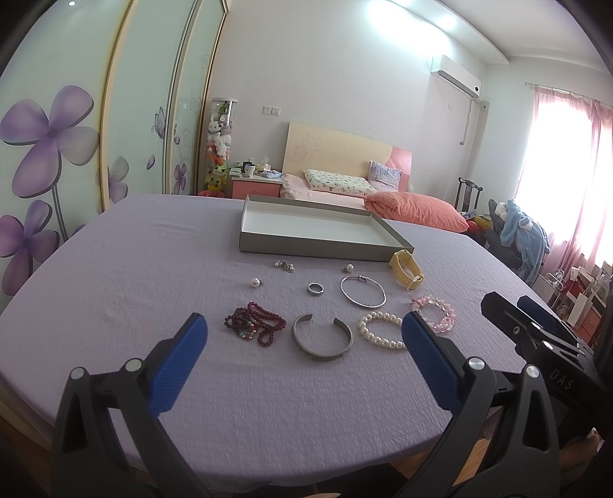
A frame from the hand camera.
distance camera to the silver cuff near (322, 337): 9.6 inches
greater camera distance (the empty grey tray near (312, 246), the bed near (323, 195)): the bed
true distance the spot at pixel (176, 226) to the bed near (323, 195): 64.0 inches
